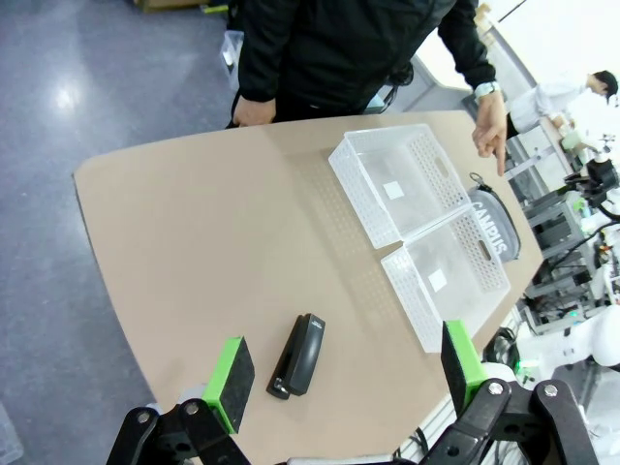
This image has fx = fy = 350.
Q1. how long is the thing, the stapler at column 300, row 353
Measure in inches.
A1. It's about 5 inches long.

